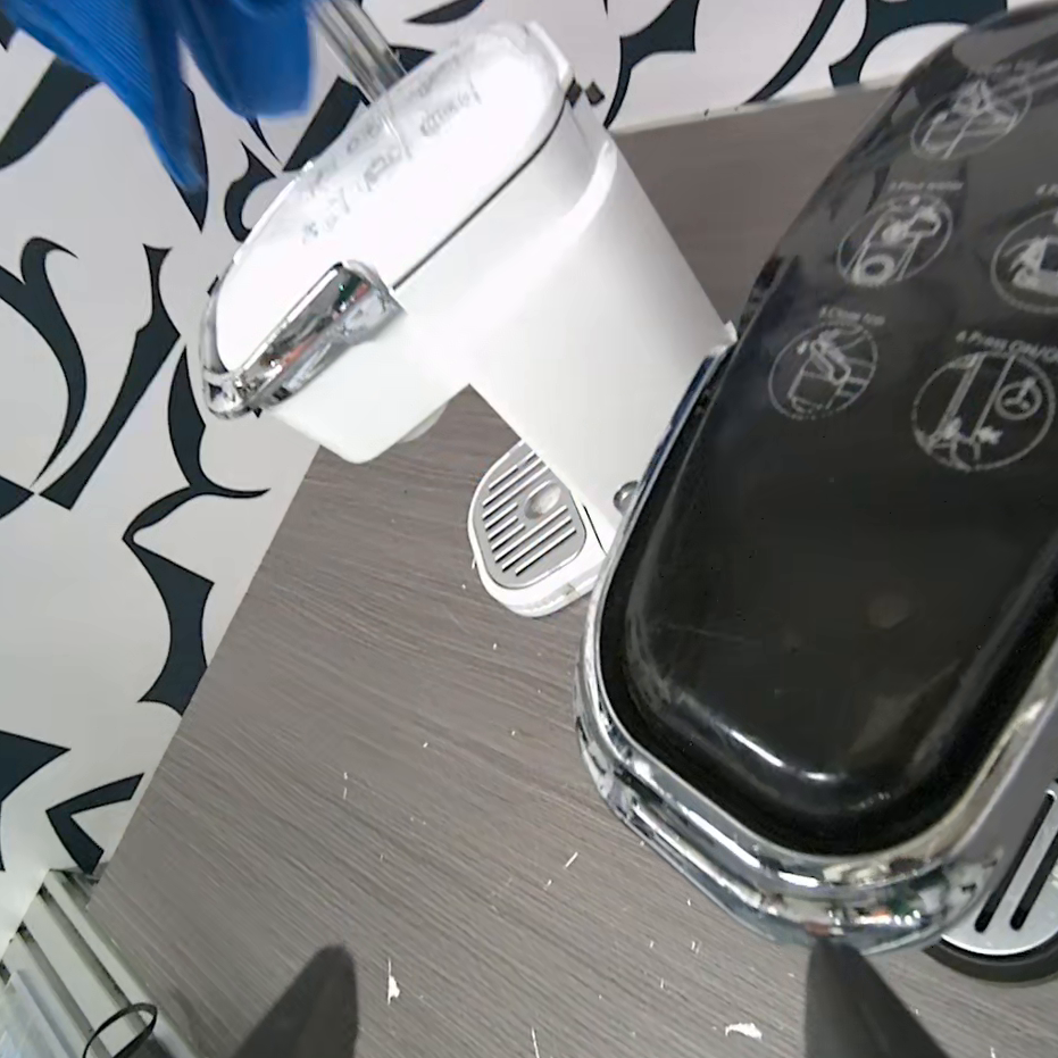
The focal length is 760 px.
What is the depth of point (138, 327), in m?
0.632
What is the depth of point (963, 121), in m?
0.165
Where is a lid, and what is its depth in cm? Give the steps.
Position in the image: (425, 155)
Opposite edges: (216, 352), (547, 38)
Size in pixels = sqrt((547 - 216)**2 + (352 - 38)**2) = 456 px
True size ~ 18.0 cm
Distance = focal length * true size / size in pixels = 760 * 18.0 / 456 = 30.0 cm
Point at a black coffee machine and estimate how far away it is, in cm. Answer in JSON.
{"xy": [925, 614], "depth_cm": 12.8}
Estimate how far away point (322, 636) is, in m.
0.597
